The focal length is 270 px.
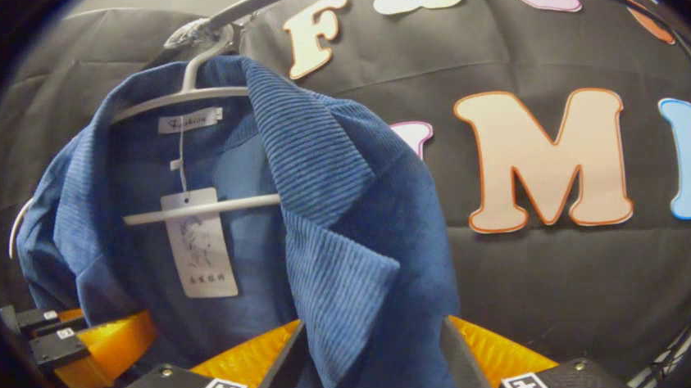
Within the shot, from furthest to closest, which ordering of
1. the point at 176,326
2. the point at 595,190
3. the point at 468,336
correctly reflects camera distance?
the point at 595,190 → the point at 176,326 → the point at 468,336

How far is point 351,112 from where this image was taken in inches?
7.46

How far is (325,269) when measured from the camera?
147 millimetres

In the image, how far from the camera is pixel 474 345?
0.303ft

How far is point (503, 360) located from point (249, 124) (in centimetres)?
22.9

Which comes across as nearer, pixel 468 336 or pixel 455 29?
pixel 468 336

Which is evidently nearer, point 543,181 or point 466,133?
point 543,181

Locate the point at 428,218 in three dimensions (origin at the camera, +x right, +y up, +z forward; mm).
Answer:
(69, -23, 208)

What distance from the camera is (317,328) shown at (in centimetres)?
14.7

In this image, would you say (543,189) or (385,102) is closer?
(543,189)

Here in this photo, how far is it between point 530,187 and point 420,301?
0.367m

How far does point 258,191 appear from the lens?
0.183 m

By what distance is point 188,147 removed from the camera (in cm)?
17.5

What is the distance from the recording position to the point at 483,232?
1.506ft

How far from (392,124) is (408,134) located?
52 mm

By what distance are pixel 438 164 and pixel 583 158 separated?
0.305m

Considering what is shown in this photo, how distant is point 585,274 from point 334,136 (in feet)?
1.807

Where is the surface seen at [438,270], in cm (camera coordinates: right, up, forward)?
(7.9, -7.4, 20.5)

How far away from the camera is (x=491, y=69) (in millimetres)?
420

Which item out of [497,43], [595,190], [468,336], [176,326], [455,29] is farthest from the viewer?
[455,29]

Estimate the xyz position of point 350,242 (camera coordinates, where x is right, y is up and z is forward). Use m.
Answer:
(0.003, -0.031, 0.144)

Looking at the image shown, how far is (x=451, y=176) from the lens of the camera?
49.6cm

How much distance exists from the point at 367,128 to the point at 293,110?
60 millimetres
